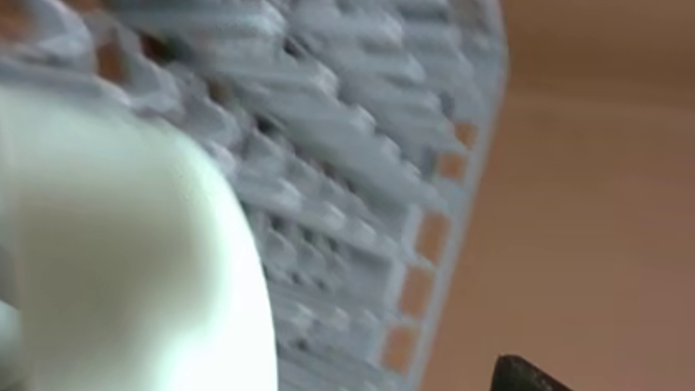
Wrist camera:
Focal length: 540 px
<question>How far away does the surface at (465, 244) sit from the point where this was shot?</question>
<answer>It's 68 centimeters away.</answer>
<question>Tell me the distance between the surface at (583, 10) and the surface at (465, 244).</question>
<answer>My estimate is 29 centimeters.</answer>
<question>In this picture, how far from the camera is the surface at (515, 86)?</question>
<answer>About 70 centimeters.</answer>
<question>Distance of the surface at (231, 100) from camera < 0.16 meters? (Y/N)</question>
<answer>N</answer>
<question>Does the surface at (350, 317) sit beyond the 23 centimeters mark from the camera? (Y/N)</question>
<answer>Y</answer>
